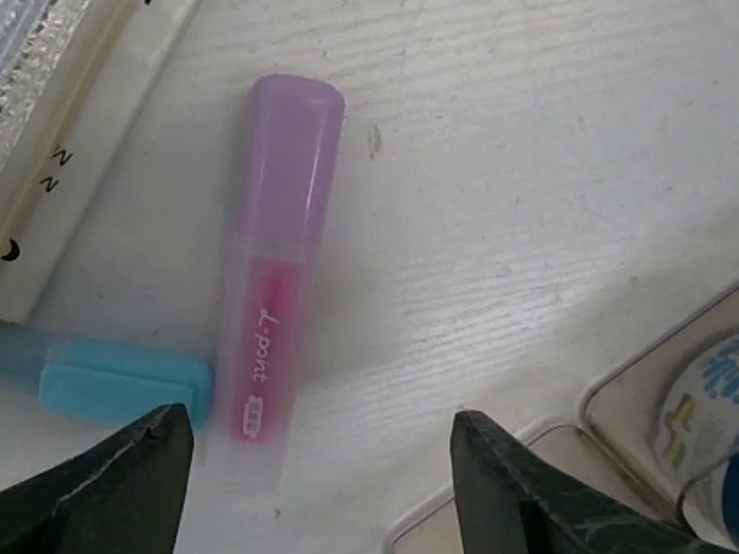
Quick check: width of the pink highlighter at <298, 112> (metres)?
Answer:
0.022 m
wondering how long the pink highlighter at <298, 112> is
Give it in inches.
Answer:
That's around 4.8 in.
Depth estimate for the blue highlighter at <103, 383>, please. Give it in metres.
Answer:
About 0.191 m from the camera.
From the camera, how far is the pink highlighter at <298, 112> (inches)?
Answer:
Estimated at 6.8 in.
